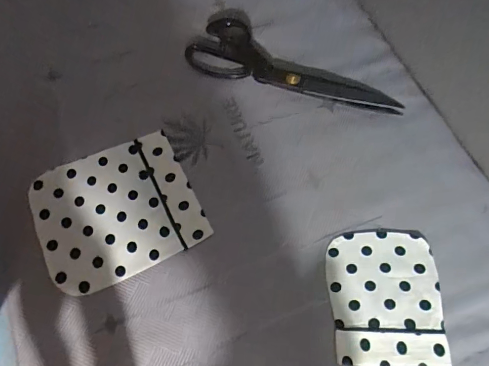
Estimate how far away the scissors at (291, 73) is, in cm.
53.2
